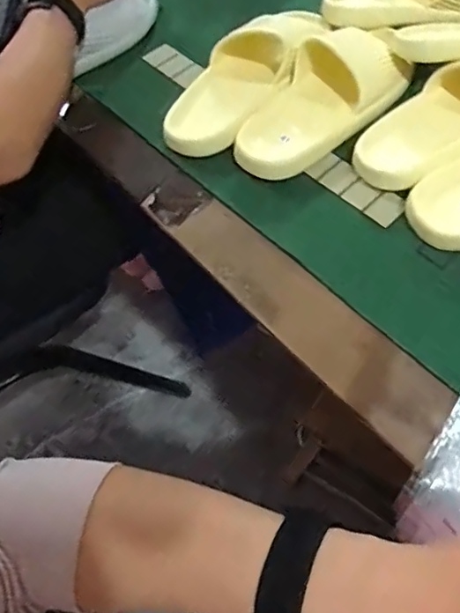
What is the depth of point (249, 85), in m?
0.60
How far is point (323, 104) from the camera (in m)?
0.57
